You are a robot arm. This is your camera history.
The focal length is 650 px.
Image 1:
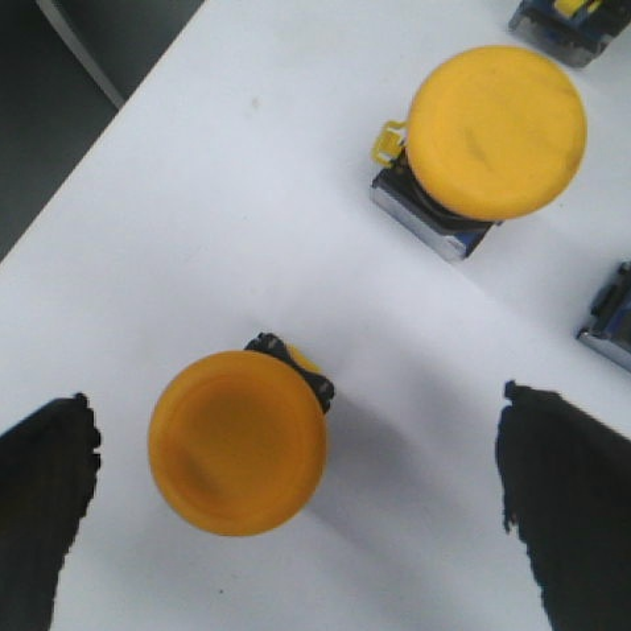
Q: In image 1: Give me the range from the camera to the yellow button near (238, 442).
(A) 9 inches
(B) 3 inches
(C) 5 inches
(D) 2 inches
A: (C) 5 inches
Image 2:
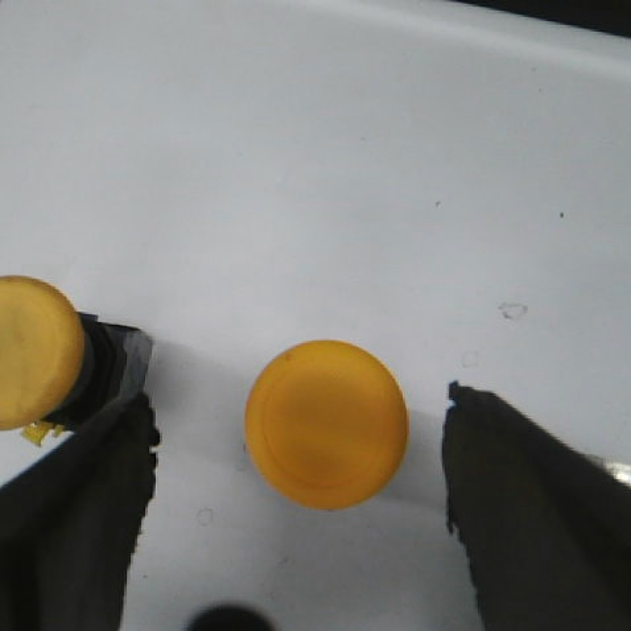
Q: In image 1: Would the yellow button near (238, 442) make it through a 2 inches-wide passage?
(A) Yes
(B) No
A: (A) Yes
